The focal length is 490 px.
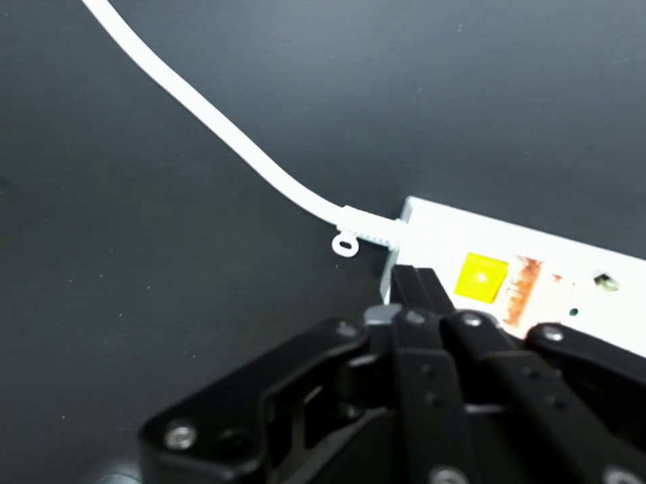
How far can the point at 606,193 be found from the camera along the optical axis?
0.808 feet

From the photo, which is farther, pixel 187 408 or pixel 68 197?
pixel 68 197

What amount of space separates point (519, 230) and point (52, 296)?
256 millimetres

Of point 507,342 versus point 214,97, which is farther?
point 214,97

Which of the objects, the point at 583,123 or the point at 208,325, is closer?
the point at 583,123

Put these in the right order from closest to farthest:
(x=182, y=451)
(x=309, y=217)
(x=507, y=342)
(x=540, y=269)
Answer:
(x=182, y=451)
(x=507, y=342)
(x=540, y=269)
(x=309, y=217)

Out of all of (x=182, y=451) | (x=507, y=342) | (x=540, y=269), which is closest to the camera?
(x=182, y=451)

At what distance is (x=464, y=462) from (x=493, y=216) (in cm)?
19.8

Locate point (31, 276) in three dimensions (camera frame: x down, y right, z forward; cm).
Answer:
(1.9, -16.3, 27.7)

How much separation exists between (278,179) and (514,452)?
191 mm

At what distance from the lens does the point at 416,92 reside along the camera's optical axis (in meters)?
0.242

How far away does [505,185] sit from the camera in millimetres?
249

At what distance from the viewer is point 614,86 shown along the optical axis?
23.5 cm

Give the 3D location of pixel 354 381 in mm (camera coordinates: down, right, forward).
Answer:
(35, 8, 122)

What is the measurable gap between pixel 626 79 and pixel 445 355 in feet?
0.666

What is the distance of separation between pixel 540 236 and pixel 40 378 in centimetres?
29.2

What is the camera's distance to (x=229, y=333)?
27.6cm

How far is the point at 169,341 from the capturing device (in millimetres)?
280

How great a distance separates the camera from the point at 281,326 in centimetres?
27.3

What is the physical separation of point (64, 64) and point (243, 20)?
0.307 feet

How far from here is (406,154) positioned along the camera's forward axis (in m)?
0.248

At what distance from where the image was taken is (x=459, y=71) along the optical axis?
0.238 meters

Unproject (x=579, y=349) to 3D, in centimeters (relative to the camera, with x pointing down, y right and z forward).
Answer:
(2.5, 6.0, 11.4)
